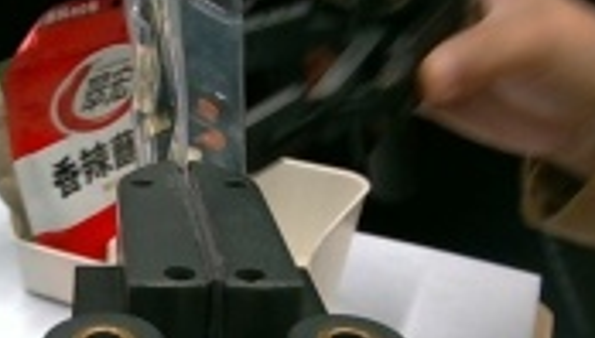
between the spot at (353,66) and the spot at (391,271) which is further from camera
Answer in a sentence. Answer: Between the spot at (353,66) and the spot at (391,271), the greater distance from the camera belongs to the spot at (391,271).
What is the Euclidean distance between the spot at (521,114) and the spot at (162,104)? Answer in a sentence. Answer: The spot at (521,114) and the spot at (162,104) sit about 26.3 centimeters from each other.
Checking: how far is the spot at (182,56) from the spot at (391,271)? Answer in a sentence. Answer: Measured point to point, the spot at (182,56) and the spot at (391,271) are 50.1 centimeters apart.
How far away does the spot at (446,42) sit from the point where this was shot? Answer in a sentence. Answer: The spot at (446,42) sits 32.9 centimeters from the camera.
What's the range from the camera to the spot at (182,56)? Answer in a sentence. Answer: The distance from the camera to the spot at (182,56) is 13.8 centimeters.
